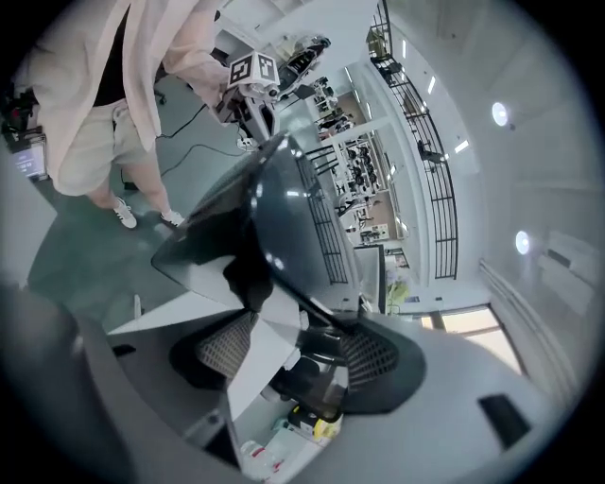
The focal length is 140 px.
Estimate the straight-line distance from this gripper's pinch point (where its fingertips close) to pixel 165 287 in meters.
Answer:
0.990

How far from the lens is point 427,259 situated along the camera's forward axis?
11.355 ft

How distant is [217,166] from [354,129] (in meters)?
4.236

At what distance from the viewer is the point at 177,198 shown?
91.9cm

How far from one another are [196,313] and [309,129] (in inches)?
198.63

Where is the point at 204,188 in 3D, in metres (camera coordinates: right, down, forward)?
(-0.826, -0.464, 1.127)

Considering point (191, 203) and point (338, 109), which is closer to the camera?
point (191, 203)

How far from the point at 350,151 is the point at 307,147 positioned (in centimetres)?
157.4

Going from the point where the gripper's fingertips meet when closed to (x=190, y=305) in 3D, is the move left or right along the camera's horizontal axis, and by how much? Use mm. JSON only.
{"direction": "left", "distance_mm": 315}

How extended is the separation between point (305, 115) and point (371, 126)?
2.130 meters

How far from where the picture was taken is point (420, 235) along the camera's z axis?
3.465 m

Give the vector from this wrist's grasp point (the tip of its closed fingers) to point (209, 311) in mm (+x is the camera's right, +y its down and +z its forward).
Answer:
(-281, 188, 298)

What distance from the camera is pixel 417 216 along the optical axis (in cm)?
339.5

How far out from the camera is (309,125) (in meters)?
3.912

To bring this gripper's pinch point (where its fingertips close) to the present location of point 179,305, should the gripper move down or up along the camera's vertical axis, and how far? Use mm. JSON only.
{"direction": "down", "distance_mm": 141}

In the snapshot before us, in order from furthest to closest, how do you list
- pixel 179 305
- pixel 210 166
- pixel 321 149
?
pixel 321 149
pixel 210 166
pixel 179 305

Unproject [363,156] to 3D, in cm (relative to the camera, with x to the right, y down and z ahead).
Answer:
(206.8, -254.2, 375.0)

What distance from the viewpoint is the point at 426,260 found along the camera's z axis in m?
3.483

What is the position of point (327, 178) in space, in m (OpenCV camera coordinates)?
(0.948, -1.834, 4.002)

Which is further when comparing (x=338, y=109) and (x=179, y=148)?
(x=338, y=109)

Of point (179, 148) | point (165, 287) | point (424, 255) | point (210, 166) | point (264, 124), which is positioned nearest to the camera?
point (264, 124)

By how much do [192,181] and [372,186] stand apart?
179.88 inches

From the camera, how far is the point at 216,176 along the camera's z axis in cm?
123.2

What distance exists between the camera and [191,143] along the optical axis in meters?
1.011

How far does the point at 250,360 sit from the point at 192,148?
5.452 feet

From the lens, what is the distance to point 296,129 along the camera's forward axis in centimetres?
297.3

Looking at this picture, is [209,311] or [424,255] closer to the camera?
[209,311]
